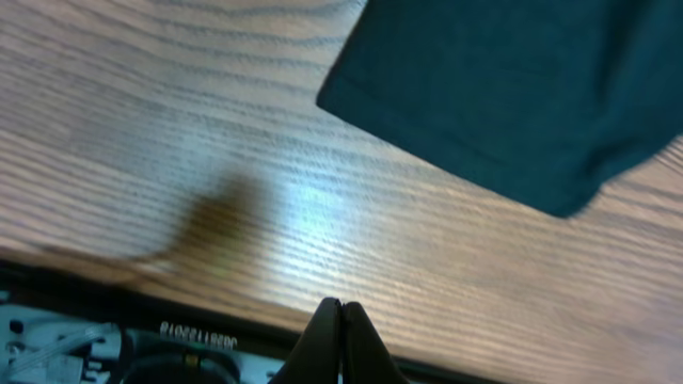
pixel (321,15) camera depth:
0.14 m
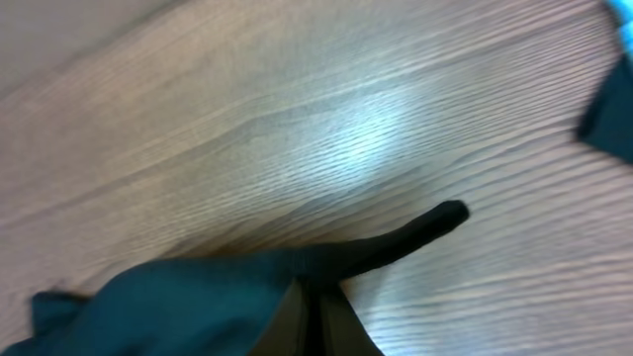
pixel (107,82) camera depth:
0.38 m
